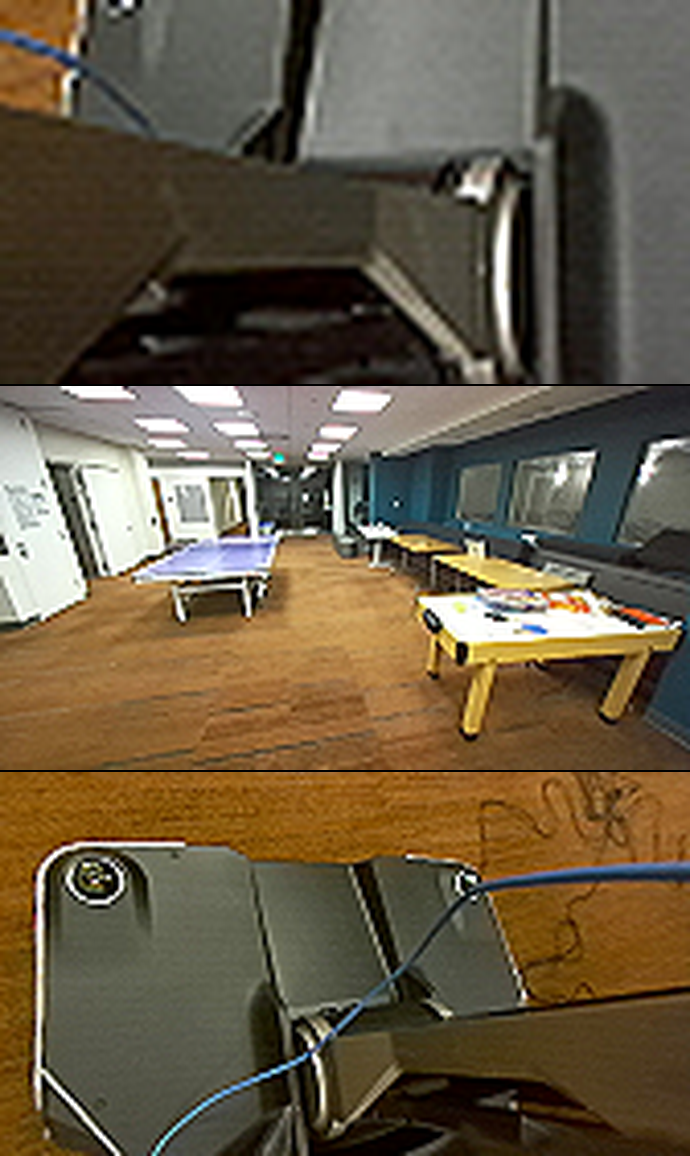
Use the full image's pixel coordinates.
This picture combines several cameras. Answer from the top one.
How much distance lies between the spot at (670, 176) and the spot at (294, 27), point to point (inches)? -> My estimate is 11.3 inches.
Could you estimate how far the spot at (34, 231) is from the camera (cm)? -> Around 13.0 centimeters.
